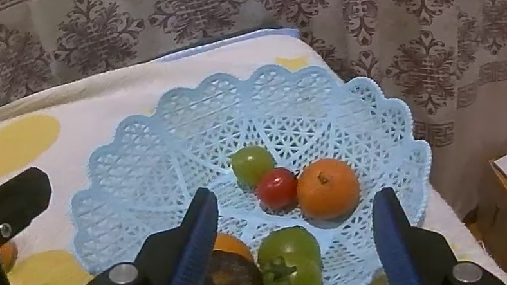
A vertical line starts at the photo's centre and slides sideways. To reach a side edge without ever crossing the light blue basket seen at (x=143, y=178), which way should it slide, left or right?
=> right
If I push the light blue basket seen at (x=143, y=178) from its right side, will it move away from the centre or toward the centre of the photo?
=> away from the centre
